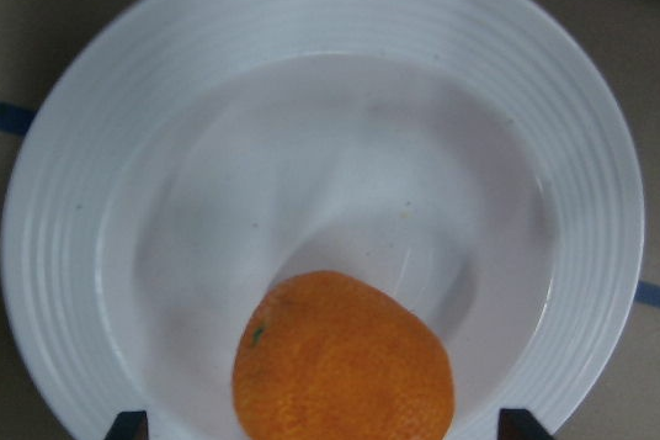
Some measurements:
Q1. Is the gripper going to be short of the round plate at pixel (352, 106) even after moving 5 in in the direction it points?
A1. No.

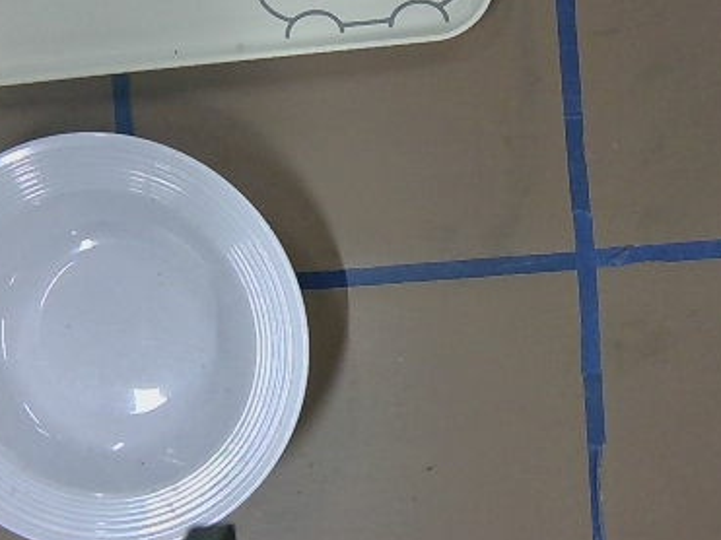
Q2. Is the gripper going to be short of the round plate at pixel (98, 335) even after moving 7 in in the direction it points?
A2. Yes.

